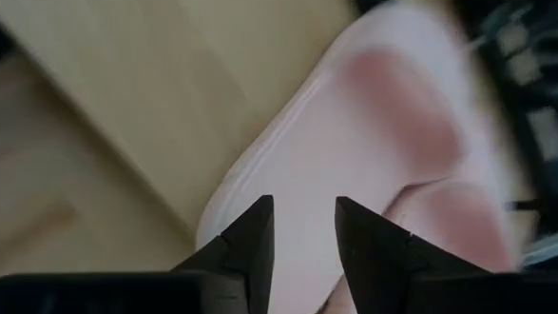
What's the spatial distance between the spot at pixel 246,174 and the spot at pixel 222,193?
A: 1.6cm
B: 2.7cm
A
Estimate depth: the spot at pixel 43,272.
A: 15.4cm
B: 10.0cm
A
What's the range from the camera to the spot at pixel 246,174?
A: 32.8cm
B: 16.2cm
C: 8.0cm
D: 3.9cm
B
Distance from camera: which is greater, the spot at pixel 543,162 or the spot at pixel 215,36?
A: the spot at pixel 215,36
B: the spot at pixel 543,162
B
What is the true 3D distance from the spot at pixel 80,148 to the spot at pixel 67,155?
0.7cm
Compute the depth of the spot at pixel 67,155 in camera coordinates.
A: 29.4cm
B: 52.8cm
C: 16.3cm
C
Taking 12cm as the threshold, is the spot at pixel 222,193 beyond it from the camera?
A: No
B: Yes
B
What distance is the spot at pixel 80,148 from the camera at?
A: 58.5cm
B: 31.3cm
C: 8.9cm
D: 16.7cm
D
